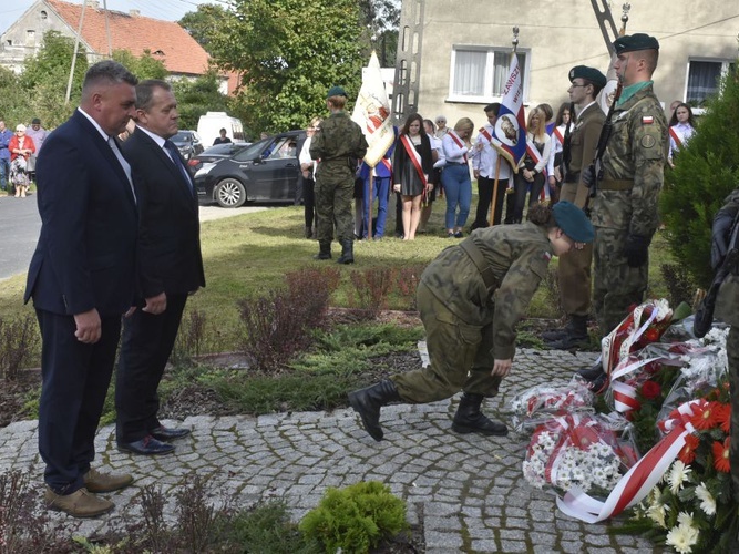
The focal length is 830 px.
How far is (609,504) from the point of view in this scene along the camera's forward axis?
12.9 feet

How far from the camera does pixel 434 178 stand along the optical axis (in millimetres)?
14497

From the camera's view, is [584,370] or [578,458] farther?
[584,370]

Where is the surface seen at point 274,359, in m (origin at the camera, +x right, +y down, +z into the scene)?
(-0.75, 0.65, 6.57)

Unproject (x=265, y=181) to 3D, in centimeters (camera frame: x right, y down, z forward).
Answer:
(-250, -230, 1998)

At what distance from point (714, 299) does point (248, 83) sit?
86.5 feet

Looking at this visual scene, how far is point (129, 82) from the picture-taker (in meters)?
4.09

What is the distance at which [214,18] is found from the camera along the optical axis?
29228 mm

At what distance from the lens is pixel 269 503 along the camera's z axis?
4.02 metres

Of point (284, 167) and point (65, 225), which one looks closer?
point (65, 225)

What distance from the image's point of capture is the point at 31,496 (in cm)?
372

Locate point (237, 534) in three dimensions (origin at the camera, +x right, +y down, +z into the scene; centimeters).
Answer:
(-58, 112, 363)

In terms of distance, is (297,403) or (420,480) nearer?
(420,480)

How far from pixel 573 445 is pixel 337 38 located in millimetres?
25013

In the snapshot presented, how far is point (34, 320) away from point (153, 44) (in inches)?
2615

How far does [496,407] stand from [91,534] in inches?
109

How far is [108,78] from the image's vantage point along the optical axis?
4003 mm

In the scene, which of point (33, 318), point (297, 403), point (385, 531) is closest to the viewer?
point (385, 531)

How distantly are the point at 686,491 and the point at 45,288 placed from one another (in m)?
3.10

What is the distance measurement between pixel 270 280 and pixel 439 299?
5.61m

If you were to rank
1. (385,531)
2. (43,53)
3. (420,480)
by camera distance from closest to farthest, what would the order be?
1. (385,531)
2. (420,480)
3. (43,53)

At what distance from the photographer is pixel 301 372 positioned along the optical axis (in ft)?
21.1

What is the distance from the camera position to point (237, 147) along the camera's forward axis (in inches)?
935
